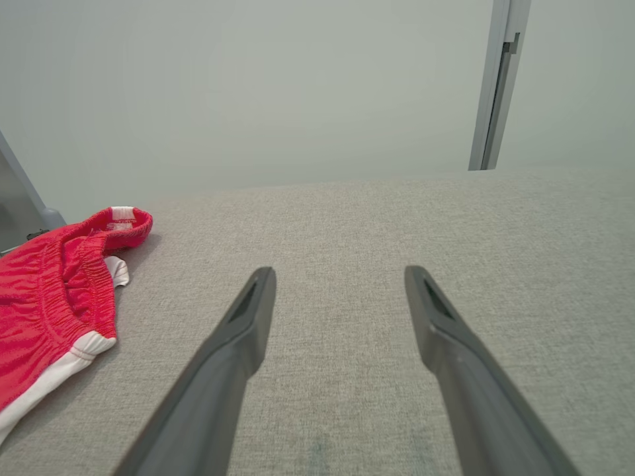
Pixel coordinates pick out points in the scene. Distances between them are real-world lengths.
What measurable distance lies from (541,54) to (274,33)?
0.490m

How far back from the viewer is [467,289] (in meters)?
0.217

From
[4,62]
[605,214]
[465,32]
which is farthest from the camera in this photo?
[4,62]

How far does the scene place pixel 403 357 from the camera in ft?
0.597

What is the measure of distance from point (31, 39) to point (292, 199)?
23.60 inches

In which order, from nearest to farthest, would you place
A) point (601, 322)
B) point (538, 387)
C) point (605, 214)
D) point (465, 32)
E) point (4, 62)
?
point (538, 387) < point (601, 322) < point (605, 214) < point (465, 32) < point (4, 62)

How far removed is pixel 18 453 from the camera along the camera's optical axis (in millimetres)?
173

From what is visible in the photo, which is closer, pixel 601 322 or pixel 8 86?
pixel 601 322

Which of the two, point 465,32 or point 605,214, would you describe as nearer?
point 605,214

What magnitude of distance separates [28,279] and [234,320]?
0.259 meters

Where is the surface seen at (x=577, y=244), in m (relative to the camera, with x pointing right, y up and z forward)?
(0.210, -0.005, 0.241)

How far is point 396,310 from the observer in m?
0.211

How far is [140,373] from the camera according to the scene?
20.2cm

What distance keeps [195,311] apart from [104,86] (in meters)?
0.602

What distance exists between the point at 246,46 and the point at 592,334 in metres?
0.642

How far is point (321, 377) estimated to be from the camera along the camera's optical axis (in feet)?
0.592

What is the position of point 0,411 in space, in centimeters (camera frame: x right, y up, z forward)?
(-16.9, -9.2, 17.4)

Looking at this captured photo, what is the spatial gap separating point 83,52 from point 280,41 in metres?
0.350

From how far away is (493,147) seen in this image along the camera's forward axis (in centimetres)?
67.3

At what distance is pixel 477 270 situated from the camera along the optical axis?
0.232 meters

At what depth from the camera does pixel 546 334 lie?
179 mm

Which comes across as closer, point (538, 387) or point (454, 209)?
point (538, 387)

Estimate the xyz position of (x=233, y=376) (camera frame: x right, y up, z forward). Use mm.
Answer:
(-19, -31, 74)
